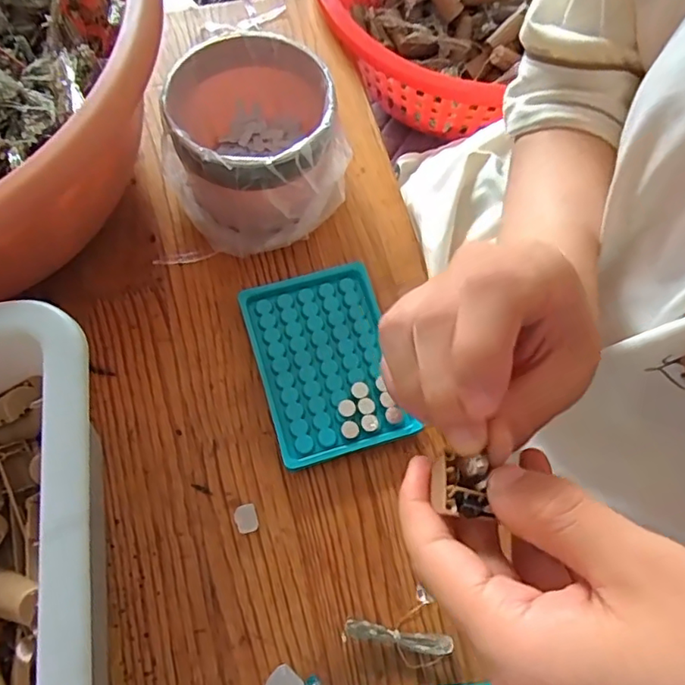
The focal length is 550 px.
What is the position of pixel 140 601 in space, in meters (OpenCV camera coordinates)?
(-0.123, 0.157, 0.322)

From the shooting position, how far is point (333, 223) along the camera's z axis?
42.9 centimetres

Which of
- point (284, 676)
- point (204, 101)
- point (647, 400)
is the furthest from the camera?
point (204, 101)

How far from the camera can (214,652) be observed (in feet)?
1.03

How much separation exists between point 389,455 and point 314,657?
0.426ft

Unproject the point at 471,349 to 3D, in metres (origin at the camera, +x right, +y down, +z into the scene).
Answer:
(0.035, 0.002, 0.151)

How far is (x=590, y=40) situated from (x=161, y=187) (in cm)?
31.3

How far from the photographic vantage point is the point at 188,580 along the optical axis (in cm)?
32.8

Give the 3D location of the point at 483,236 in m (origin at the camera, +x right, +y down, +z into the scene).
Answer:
(0.100, -0.075, 0.397)

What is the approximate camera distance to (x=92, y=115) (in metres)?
0.28

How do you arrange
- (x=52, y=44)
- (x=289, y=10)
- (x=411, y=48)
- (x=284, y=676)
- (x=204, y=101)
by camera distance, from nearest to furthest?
1. (x=284, y=676)
2. (x=52, y=44)
3. (x=204, y=101)
4. (x=289, y=10)
5. (x=411, y=48)

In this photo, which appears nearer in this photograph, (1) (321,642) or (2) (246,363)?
(1) (321,642)

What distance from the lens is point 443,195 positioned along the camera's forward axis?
0.43 m

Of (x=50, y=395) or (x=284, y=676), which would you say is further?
(x=284, y=676)

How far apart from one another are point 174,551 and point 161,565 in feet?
0.04

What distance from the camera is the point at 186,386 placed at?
37.7 centimetres

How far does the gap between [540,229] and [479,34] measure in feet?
1.32

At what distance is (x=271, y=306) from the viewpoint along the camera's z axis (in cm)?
39.4

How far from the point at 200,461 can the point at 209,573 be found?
2.77 inches

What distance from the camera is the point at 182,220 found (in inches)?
16.95

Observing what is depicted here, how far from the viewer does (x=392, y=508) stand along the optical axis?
1.149 feet

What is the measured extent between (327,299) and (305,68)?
0.537 ft

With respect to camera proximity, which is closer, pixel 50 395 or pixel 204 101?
pixel 50 395
